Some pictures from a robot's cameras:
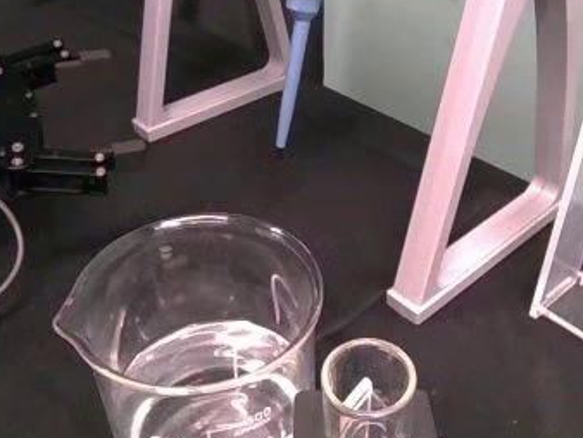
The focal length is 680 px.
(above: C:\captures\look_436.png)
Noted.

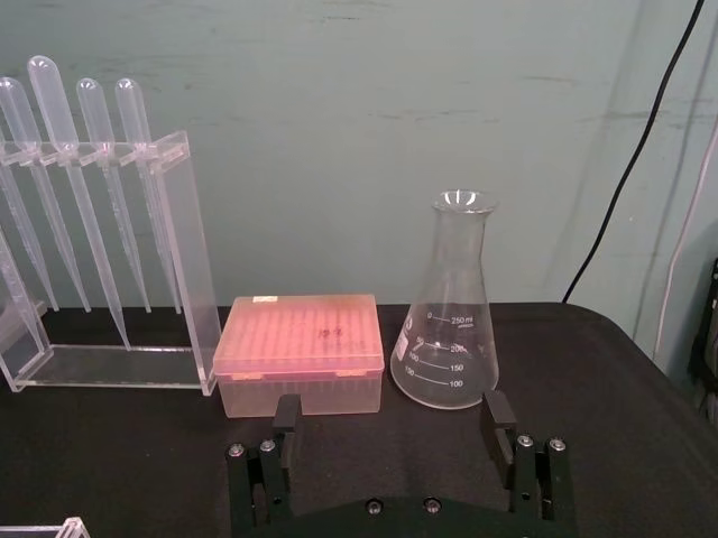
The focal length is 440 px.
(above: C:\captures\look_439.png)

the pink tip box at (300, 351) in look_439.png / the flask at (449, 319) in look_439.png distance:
4.2 inches
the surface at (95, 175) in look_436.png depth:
14.9 inches
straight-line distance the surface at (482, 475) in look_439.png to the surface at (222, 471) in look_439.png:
6.6 inches
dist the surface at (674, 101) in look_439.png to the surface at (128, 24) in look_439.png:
31.2 inches
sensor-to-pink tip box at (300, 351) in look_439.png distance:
12.3 inches
